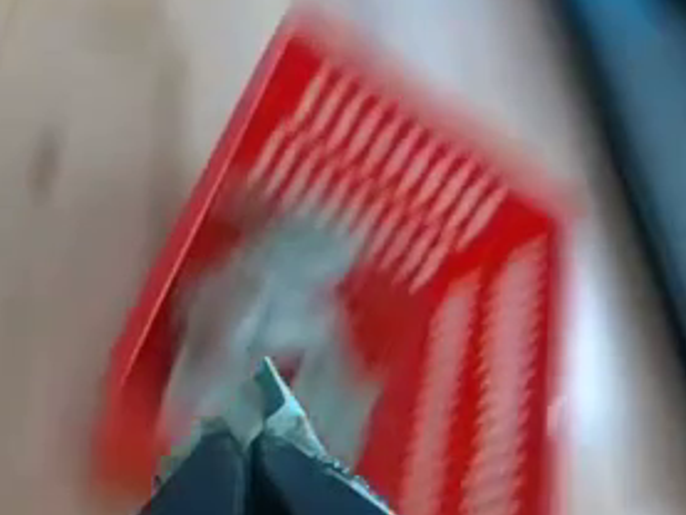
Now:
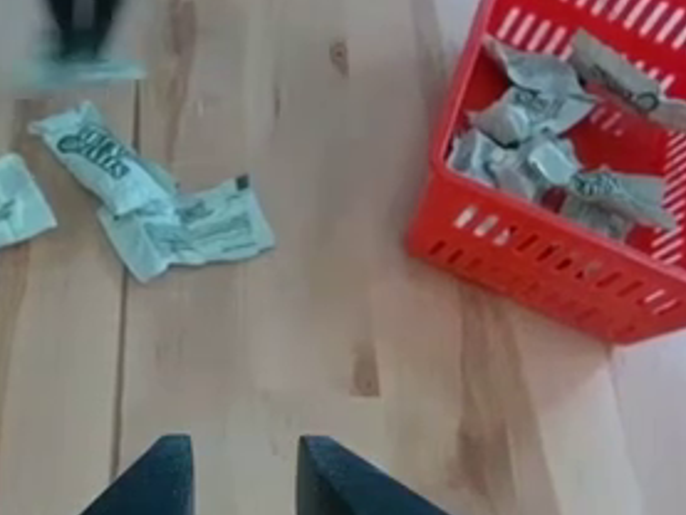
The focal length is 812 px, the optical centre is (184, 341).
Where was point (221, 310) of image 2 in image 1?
out of view
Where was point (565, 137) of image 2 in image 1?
[320, 308]
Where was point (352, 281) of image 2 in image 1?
[2, 507]
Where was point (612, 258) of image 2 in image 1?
out of view
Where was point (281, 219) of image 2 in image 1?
out of view
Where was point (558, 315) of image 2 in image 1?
out of view
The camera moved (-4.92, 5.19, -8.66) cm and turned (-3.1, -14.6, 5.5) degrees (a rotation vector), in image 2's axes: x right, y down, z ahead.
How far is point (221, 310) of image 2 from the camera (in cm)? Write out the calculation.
Match in image 1: out of view, so can't triangulate
Depth by eye ≈ 27.2 cm
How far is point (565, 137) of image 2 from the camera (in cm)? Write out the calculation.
Match in image 1: (320, 308)
Lens distortion: small
Corrected for the turn = (320, 308) rotated by (3.1, 14.6, -5.5) degrees = (542, 235)
Disparity in y = 235 − 137 = 98 px
Pixels from centre = 235 − 341 = -106 px
Depth = (focal length × move down − pixels from centre × move ahead) / disparity = (812 × 5.19 − (-106) × (-8.66)) / 98 = (4214.28 − 917.96) / 98 = 3296.32 / 98 = 33.6 cm
